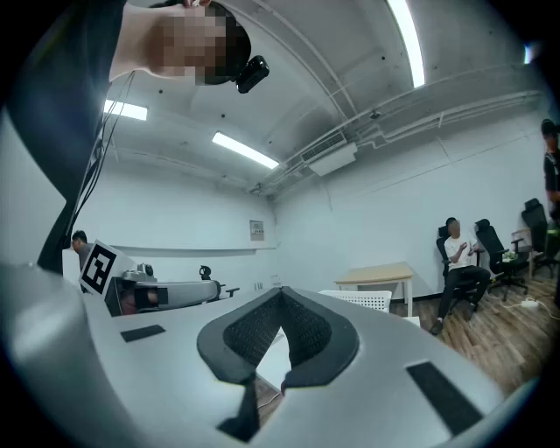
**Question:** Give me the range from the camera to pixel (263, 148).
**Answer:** Somewhere near 2.60 meters.

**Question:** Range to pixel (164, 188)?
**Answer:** Approximately 2.16 meters.

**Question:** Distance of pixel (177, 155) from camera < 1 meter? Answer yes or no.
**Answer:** no

